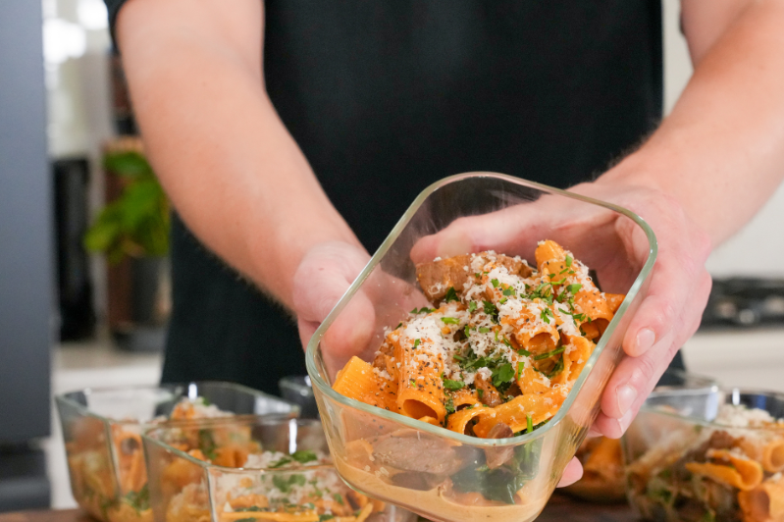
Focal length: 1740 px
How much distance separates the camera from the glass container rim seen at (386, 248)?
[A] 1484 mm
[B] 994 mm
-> [B]
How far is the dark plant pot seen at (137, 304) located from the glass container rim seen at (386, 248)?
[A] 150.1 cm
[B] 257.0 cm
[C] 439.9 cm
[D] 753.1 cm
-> [A]
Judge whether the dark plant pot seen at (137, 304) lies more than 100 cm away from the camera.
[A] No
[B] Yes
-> [B]
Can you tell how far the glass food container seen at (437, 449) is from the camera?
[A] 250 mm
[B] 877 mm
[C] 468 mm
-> [B]
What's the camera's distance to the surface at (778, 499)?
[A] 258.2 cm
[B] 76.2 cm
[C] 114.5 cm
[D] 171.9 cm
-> [C]
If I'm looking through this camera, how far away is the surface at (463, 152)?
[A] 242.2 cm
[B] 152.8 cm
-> [B]
